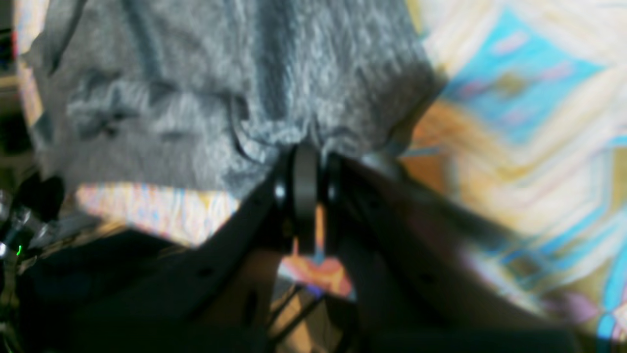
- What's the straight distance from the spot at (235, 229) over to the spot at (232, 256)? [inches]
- 0.4 inches
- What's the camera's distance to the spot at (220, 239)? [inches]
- 2.7 inches
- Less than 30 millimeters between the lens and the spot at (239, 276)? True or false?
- false
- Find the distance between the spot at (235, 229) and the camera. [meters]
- 0.073 meters
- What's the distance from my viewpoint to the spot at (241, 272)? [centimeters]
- 6.2 centimeters
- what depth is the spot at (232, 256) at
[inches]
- 2.5 inches
